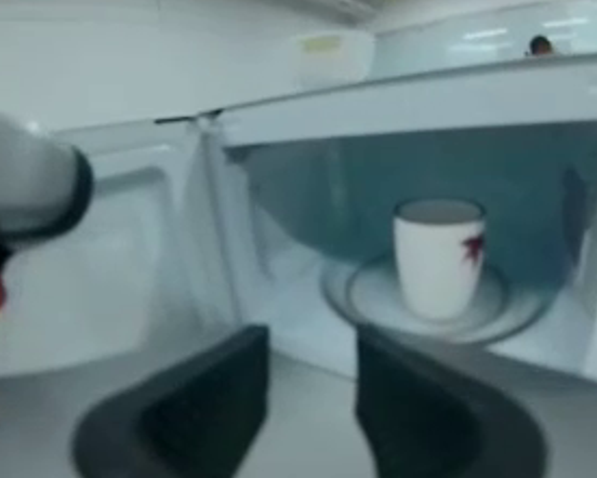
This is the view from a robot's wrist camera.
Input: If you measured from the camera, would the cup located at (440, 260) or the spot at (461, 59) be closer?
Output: the cup located at (440, 260)
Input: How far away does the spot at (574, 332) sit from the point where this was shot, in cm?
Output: 20.0 centimetres
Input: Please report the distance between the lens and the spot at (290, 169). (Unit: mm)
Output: 372 millimetres
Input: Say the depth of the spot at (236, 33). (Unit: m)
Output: 3.274 metres
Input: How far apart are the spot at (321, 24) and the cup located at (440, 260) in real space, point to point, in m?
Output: 5.190 metres
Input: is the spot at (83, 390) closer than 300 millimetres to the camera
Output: yes
